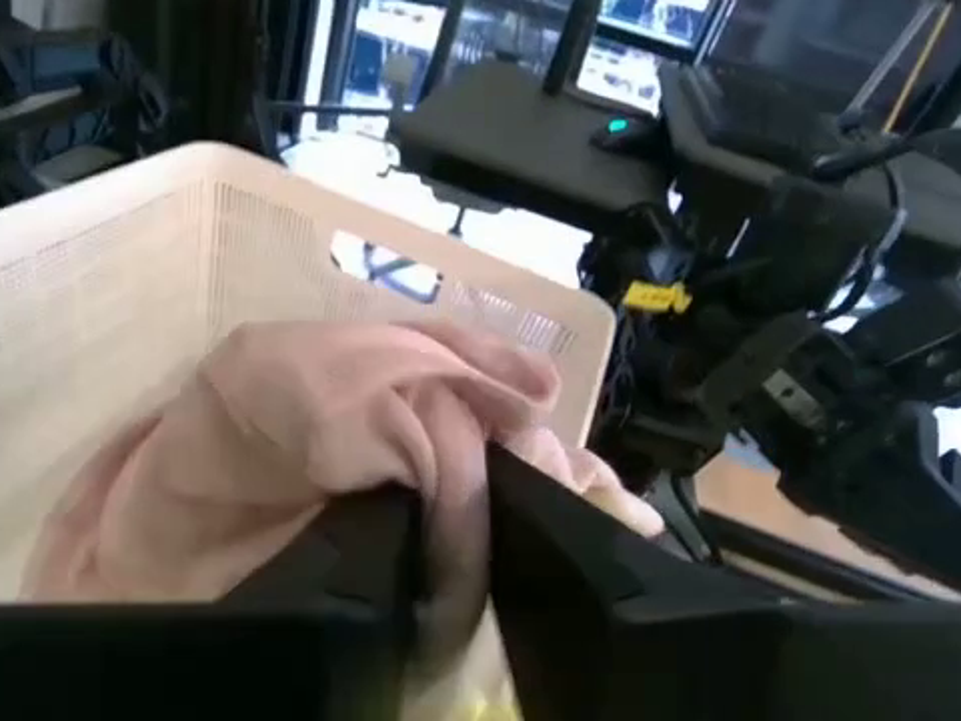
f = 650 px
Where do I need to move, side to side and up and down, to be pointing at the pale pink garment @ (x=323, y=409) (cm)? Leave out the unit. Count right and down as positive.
(-2.0, -1.6)
